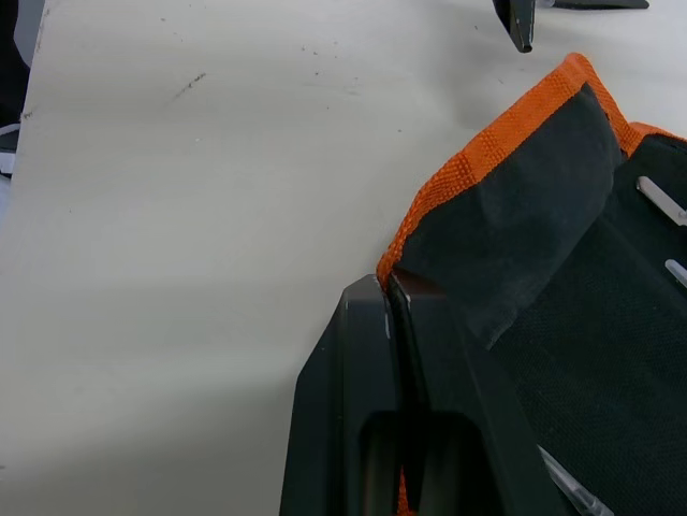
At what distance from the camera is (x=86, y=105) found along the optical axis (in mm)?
107

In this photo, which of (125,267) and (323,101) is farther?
(323,101)

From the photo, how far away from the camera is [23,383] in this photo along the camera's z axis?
0.252 ft

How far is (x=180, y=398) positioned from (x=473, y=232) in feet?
0.262

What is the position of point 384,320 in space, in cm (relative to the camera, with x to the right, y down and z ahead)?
(0.7, 1.1, 7.3)

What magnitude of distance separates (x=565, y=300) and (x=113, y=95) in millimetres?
137

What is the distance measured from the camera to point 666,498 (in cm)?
10.1

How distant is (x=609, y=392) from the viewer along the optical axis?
0.365 ft

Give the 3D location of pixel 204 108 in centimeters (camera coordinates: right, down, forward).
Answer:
(-3.9, -4.1, 11.7)

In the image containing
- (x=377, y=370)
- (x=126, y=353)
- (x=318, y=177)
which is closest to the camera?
(x=377, y=370)

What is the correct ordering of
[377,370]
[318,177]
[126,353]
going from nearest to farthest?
[377,370] < [126,353] < [318,177]

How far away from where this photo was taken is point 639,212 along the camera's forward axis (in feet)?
0.505

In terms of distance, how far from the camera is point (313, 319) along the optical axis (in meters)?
0.095

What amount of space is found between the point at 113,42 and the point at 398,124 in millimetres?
85

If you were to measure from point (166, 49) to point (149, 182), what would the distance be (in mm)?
48

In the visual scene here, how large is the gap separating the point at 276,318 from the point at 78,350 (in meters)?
0.039

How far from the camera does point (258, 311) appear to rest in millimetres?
94

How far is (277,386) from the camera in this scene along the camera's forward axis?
8.6 cm

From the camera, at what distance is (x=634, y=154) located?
169mm

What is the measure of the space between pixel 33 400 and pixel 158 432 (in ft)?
0.076

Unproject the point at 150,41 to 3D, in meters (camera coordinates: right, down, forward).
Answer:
(-0.057, -0.063, 0.122)

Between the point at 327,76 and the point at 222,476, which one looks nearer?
the point at 222,476

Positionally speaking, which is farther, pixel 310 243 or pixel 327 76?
pixel 327 76
